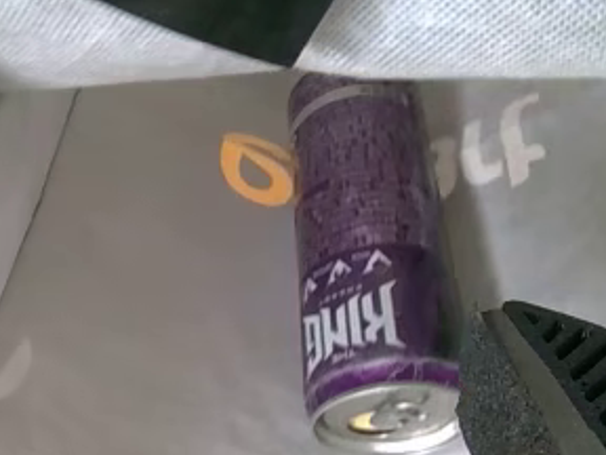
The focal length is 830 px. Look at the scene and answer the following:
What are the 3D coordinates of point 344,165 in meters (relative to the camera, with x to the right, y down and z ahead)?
(0.015, -0.023, 0.314)

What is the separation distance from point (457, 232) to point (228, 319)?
0.09 m

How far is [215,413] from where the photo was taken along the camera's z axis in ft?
0.92

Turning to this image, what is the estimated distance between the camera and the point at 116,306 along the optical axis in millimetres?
281

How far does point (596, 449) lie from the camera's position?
0.275 feet

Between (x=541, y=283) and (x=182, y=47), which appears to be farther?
(x=541, y=283)

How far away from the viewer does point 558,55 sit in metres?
0.15

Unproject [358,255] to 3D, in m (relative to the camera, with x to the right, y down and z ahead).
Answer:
(0.019, 0.010, 0.285)

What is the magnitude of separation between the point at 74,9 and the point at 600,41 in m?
0.10

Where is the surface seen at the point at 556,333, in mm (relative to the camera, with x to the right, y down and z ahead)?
(32, 14, 108)

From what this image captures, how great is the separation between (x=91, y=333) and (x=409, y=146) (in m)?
0.14

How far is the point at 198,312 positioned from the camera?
30.0 centimetres

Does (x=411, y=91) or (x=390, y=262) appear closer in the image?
(x=390, y=262)

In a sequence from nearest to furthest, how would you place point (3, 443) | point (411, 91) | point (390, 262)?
point (3, 443) → point (390, 262) → point (411, 91)

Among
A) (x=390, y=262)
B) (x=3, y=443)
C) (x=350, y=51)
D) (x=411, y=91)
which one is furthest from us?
(x=411, y=91)

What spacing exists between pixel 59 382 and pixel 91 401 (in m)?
0.01

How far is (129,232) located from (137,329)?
0.04 metres

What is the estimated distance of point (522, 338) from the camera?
0.10m

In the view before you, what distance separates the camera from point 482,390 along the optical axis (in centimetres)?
11.0

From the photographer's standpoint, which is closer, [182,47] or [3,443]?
[182,47]

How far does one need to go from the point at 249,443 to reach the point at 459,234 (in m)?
0.11

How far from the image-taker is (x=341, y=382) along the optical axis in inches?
10.42

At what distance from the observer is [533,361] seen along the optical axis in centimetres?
10.0
